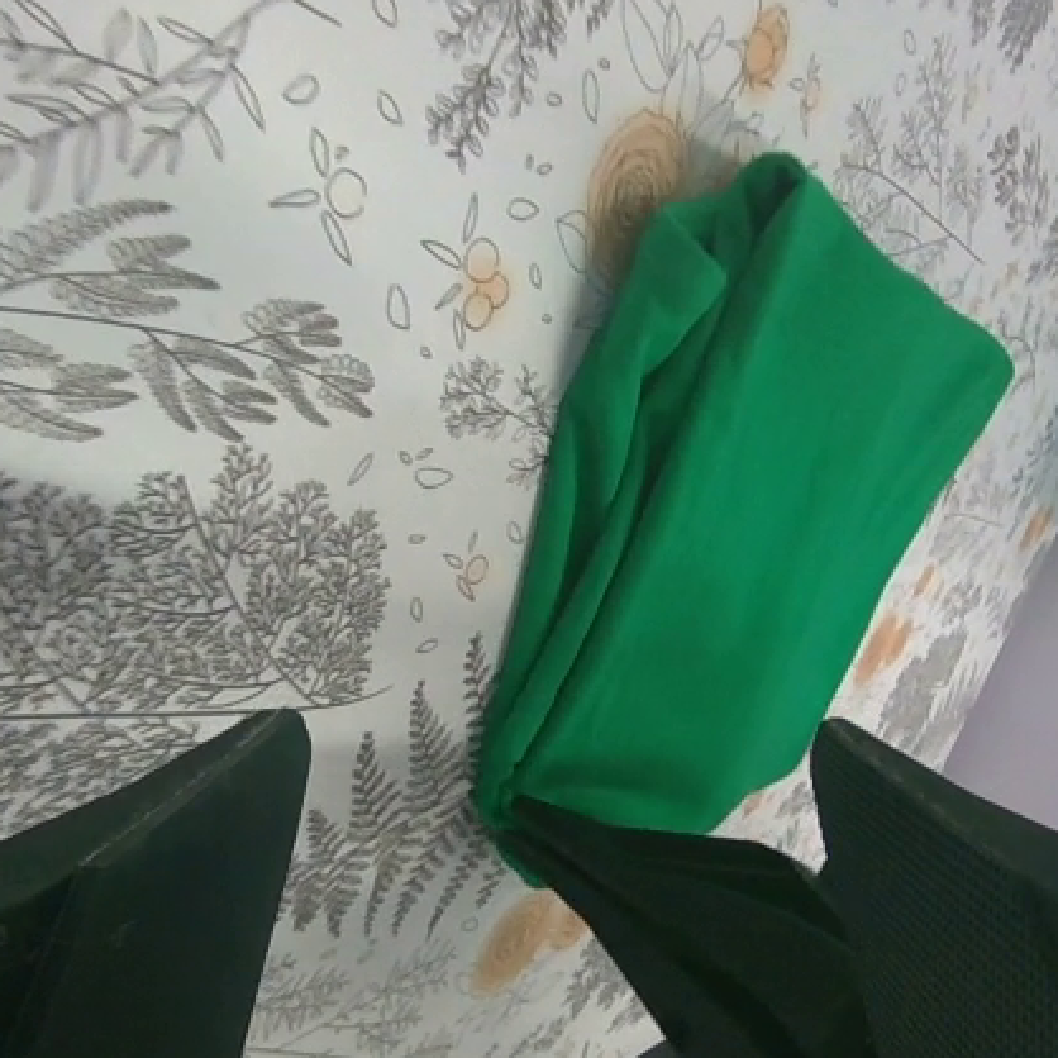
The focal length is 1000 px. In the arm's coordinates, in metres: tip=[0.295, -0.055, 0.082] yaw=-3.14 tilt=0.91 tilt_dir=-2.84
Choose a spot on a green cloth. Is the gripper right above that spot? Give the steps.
Green cloth: pixel (778, 398)
Going straight down, the gripper lands at: (257, 567)
Offset right in the image: about 0.150 m
Offset up in the image: about -0.010 m (as if seen from straight overhead; perspective puts the point's pixel above the landing spot)
Image right, in the arm's axes = (cos(yaw), sin(yaw)) = (cos(-3.14), sin(-3.14)) = (-1.000, -0.002)
Image up, in the arm's axes = (-sin(yaw), cos(yaw)) = (0.002, -1.000)
Move = offset right * image right + offset up * image up = 0.150 * (-1.000, -0.002) + (-0.010) * (0.002, -1.000) = (-0.150, 0.010) m
Target = tip + move = (0.295, -0.055) + (-0.150, 0.010) = (0.145, -0.045) m
Distance to move = sqrt((-0.150)^2 + 0.010^2) = 0.150 m
Lined up (within 0.02 m)? 0.150 >= 0.02, so no
